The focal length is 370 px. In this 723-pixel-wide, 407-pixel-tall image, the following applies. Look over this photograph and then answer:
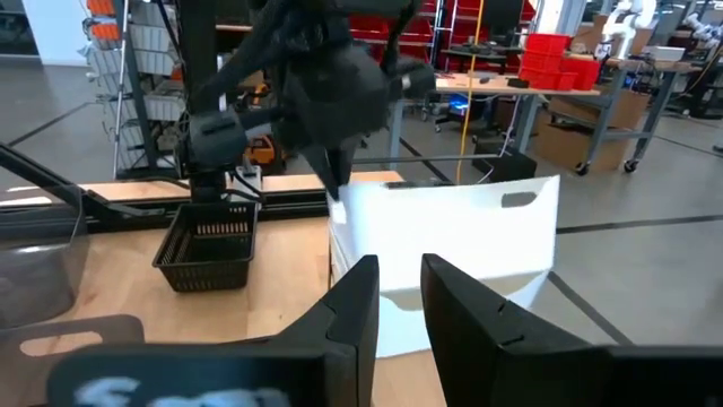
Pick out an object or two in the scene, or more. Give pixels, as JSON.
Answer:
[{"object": "white basket", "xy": [453, 244]}]

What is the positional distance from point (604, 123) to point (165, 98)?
3281 millimetres

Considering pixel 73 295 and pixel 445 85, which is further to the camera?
pixel 445 85

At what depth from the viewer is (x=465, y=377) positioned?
71 millimetres

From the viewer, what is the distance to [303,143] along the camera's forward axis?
26.3cm

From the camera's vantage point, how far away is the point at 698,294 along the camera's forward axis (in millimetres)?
1870

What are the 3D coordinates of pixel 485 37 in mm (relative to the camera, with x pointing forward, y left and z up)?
(3573, -1197, 1640)

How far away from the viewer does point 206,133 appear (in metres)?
0.270

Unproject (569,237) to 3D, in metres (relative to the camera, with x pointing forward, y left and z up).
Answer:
(2.280, -1.296, -0.209)

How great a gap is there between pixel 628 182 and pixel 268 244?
3.552 meters

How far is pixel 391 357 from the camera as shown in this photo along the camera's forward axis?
0.338 meters

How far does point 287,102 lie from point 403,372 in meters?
0.248

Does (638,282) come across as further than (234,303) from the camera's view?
Yes

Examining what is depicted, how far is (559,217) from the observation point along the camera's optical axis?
2.460 meters

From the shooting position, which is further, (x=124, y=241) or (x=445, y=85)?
(x=445, y=85)

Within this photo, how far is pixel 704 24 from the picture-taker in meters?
4.016

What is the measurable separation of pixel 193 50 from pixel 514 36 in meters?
3.800

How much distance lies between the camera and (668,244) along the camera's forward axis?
2281 mm
